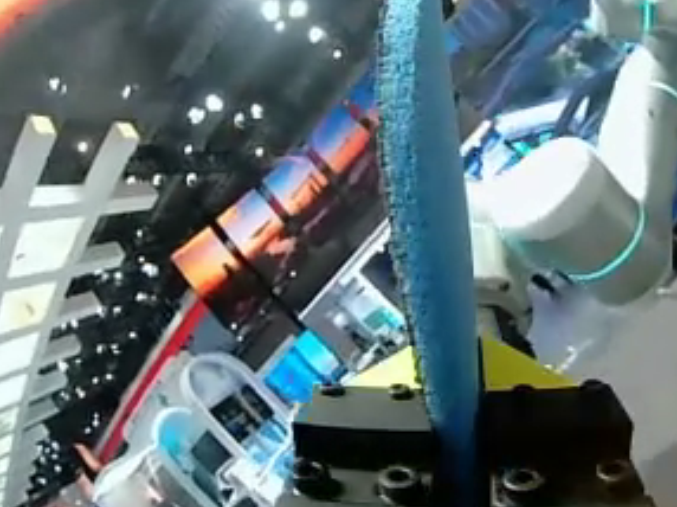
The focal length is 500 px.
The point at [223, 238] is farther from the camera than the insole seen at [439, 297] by 7.16 m.
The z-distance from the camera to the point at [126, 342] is 7.95 m.
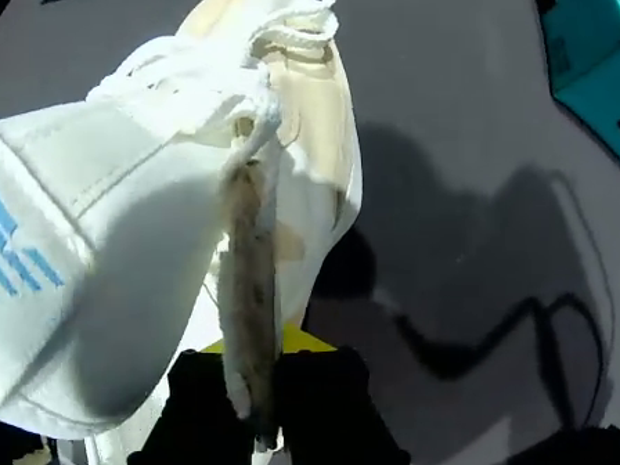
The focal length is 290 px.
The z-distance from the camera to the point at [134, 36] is 0.22 m.
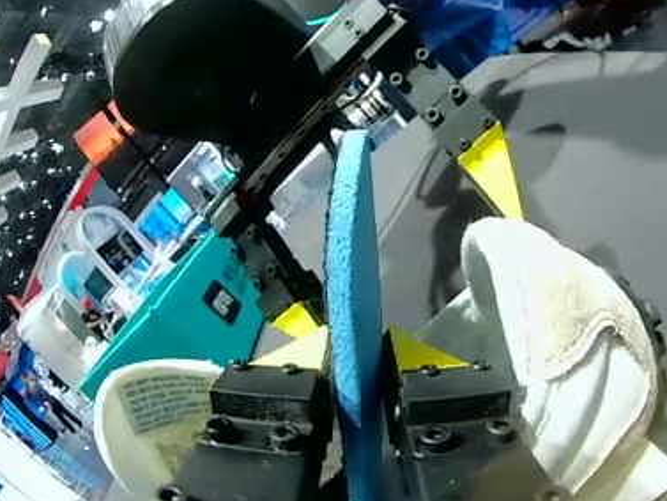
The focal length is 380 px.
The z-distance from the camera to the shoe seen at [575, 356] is 0.07 m.
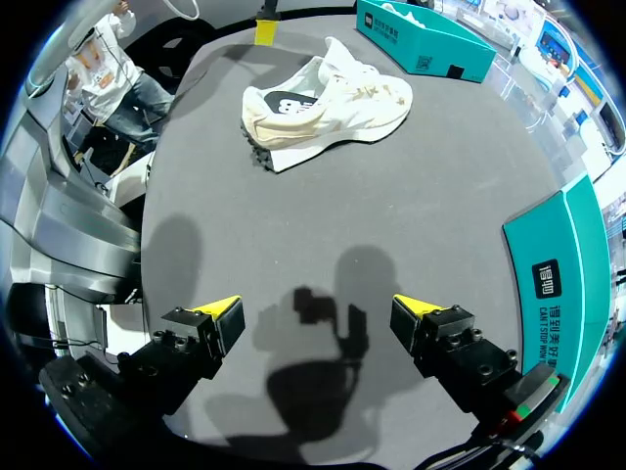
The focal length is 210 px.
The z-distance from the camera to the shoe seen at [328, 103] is 0.22 m.
